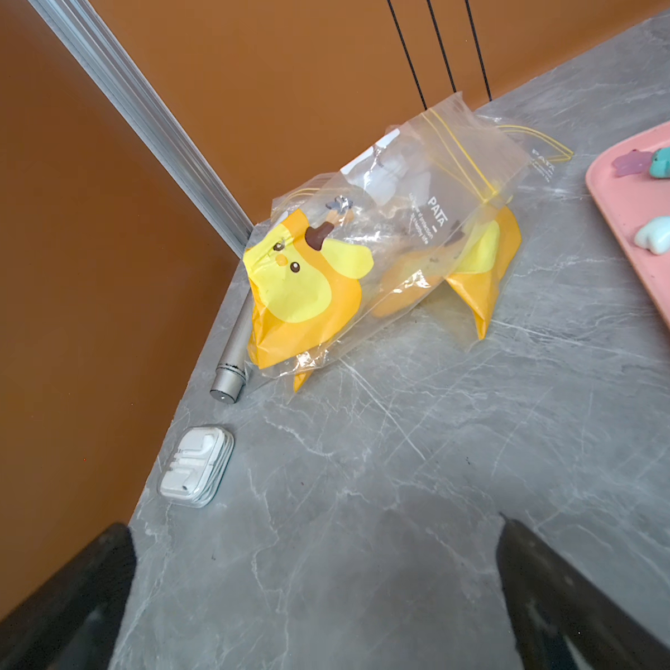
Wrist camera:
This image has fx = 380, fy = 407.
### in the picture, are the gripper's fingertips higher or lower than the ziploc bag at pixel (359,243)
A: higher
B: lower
B: lower

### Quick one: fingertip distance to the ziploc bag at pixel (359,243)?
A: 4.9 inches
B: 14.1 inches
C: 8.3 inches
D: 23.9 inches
C: 8.3 inches

